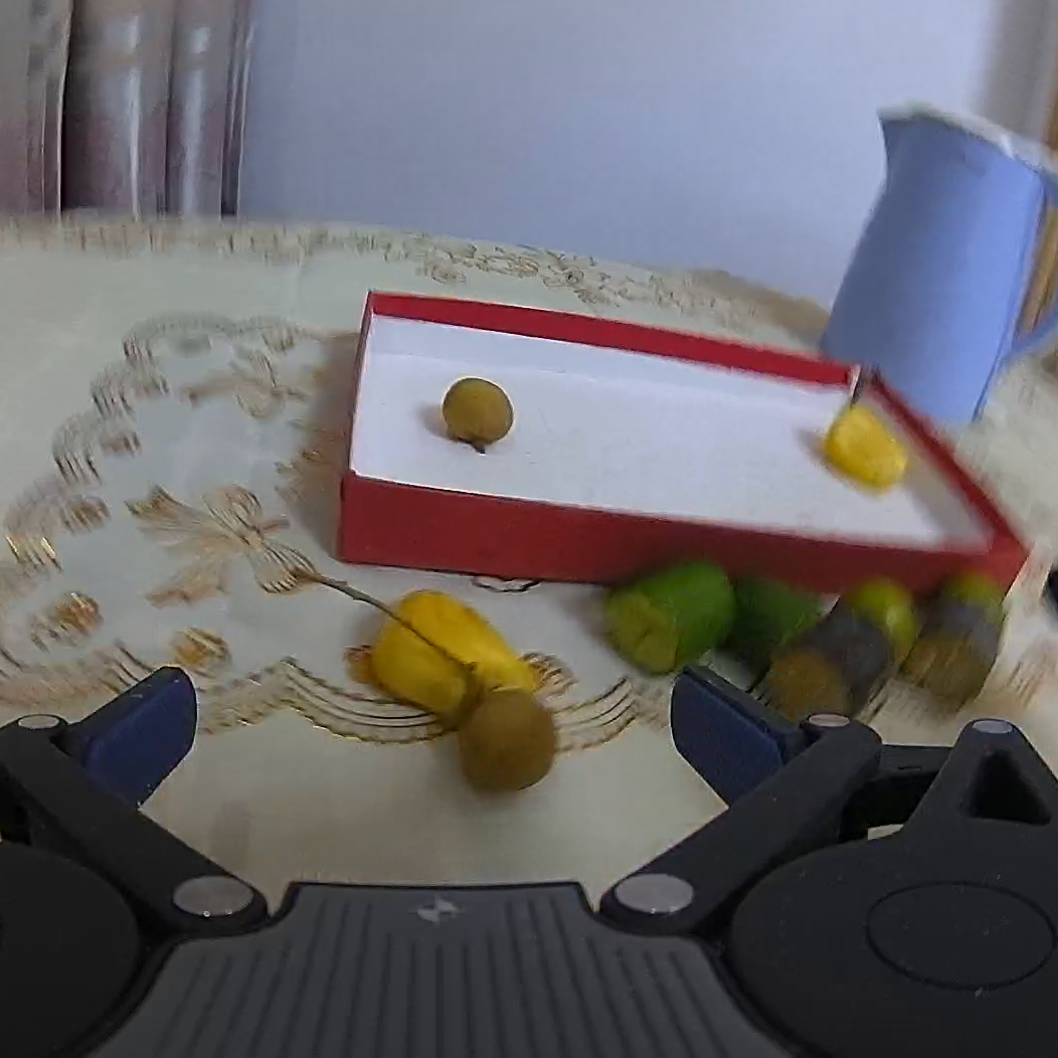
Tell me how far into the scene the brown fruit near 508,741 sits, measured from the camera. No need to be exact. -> 18 centimetres
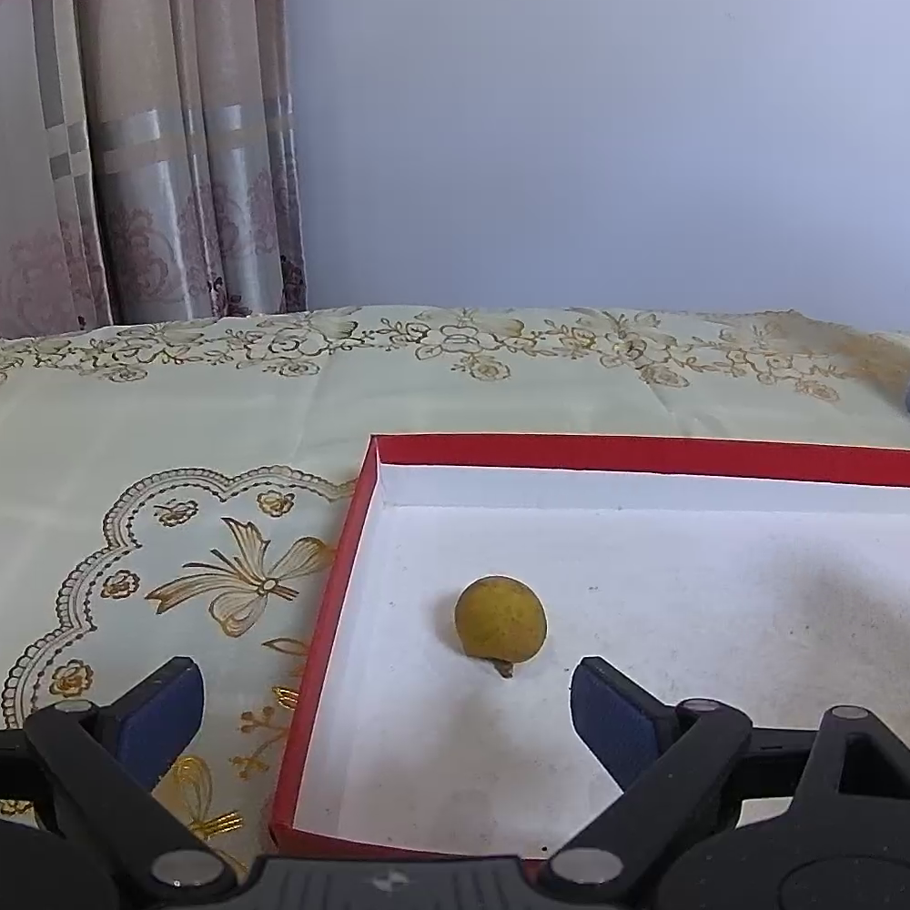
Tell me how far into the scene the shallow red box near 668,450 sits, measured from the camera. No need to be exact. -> 28 centimetres
